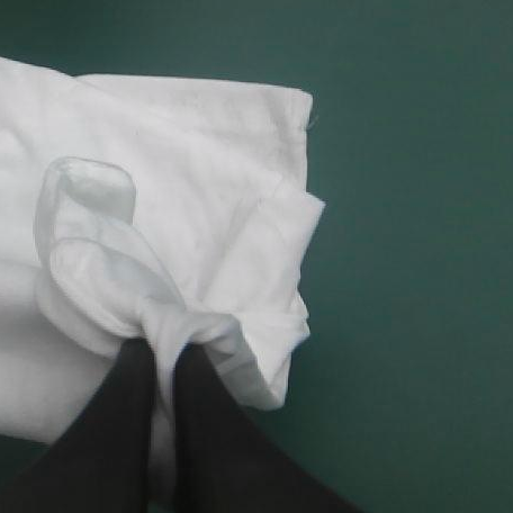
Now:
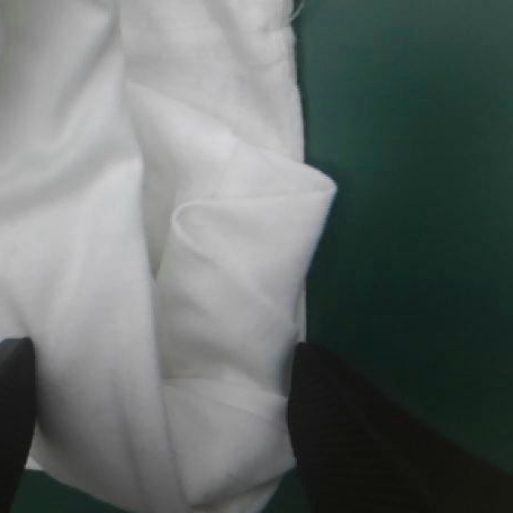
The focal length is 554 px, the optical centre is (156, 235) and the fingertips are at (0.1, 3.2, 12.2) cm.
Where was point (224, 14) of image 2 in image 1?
[280, 118]
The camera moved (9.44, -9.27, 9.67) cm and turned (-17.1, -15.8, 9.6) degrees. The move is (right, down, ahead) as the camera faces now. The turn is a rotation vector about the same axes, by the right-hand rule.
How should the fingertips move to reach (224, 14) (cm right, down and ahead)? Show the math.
In image 1: (280, 118)
Lens distortion: small
Without the rotation = (280, 118) rotated by (17.1, 15.8, -9.6) degrees = (442, -139)
Disparity in x = 442 - 224 = 218 px
Pixels from centre = 442 - 156 = 286 px
Depth = (focal length · move right - pixels from centre · move ahead) / disparity = (554 · 9.44 - 286 · 9.67) / 218 = (5229.76 - 2765.62) / 218 = 2464.14 / 218 = 11.3 cm
Right of the camera = (x - centre x) · depth / focal length = (224 - 156) · 11.3 / 554 = 1.4 cm
Down from the camera = (y - centre y) · depth / focal length = (14 - 235) · 11.3 / 554 = -4.5 cm
From the fingertips = (right, down, depth) - fingertips = (1.4, -4.5, 11.3) - (0.1, 3.2, 12.2) = (1.3, -7.7, -0.9) cm
Between the fingers? no
